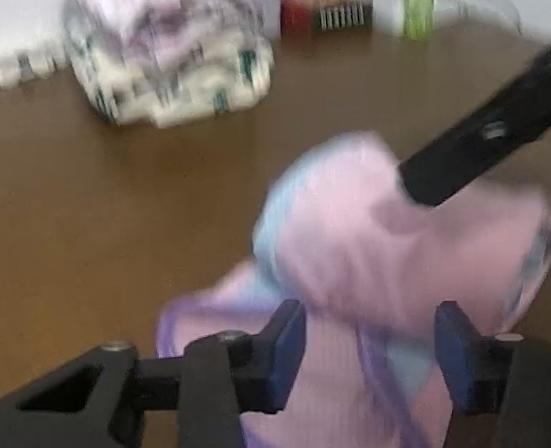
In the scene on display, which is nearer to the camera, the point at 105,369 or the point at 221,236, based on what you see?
the point at 105,369

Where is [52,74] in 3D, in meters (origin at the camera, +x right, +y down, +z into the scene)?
(-0.242, -0.151, 0.512)

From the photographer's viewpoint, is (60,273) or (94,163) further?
(94,163)

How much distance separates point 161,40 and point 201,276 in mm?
206

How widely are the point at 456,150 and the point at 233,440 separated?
4.45 inches

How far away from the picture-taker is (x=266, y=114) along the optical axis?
16.36 inches

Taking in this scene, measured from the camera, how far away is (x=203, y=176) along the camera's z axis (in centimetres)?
33.9

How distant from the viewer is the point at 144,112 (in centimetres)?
39.8

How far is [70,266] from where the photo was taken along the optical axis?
269 millimetres

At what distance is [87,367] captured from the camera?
0.313 ft

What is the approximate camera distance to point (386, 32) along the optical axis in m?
0.618

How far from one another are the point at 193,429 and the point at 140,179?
0.280 m

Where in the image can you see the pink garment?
[401, 243]

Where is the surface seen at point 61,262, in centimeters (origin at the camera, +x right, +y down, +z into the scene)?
(-11.7, 2.2, 27.1)

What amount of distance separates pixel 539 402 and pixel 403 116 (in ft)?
1.199

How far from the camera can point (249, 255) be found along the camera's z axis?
274 millimetres

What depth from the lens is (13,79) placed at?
1.633 feet

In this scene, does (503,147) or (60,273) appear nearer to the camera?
(503,147)
